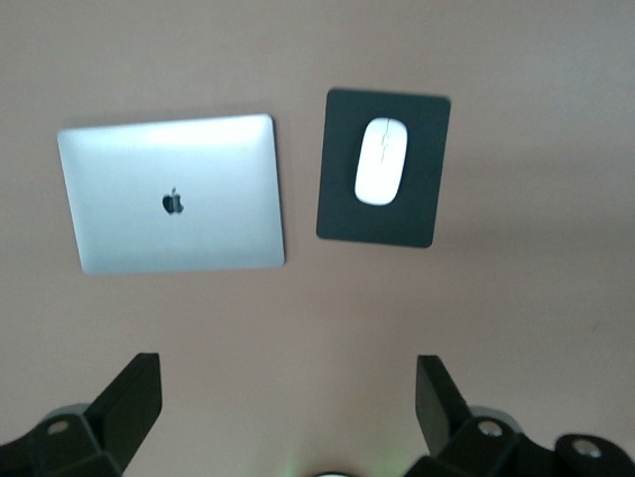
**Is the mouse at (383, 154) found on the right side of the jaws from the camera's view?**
yes

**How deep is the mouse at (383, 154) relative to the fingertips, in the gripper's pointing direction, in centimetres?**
41.5 cm

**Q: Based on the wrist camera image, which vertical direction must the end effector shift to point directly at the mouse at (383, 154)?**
up

